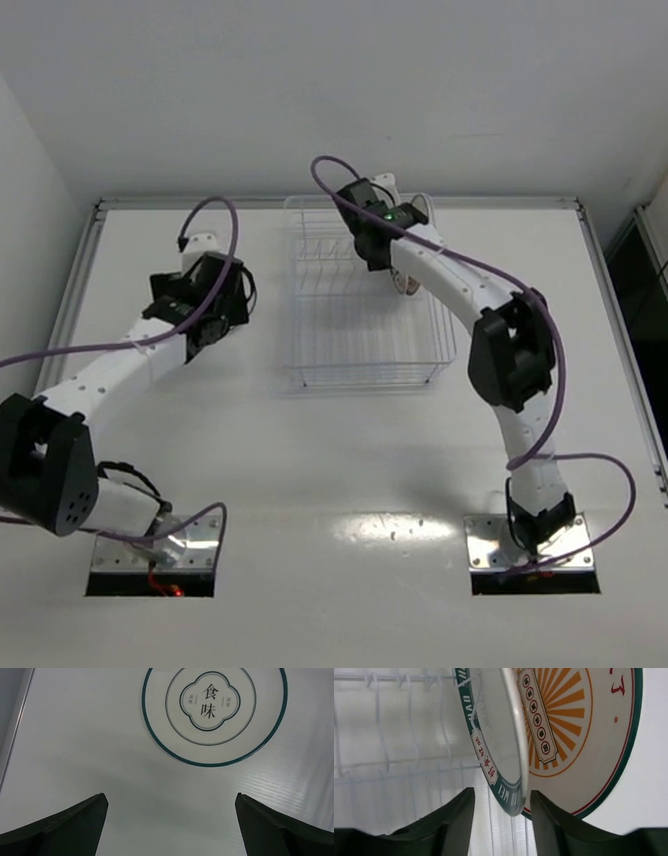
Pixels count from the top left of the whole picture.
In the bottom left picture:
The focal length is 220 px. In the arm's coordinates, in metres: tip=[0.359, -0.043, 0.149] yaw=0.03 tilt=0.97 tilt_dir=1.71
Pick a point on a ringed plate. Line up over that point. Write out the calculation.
Ringed plate: at (215, 699)
Spot straight below the gripper: (190, 795)
Error right in the image ≈ 0.036 m
Error up in the image ≈ 0.126 m
Image right, in the arm's axes = (cos(yaw), sin(yaw)) = (cos(0.03), sin(0.03)) = (1.000, 0.030)
Image up, in the arm's axes = (-sin(yaw), cos(yaw)) = (-0.030, 1.000)
Move = error right × image right + error up × image up = 0.036 × (1.000, 0.030) + 0.126 × (-0.030, 1.000) = (0.032, 0.127) m
Goal = tip + move = (0.359, -0.043) + (0.032, 0.127) = (0.391, 0.084) m
Length of the move = √(0.032² + 0.127²) = 0.131 m
Lined up already (within 0.02 m)? 0.131 ≥ 0.02, so no
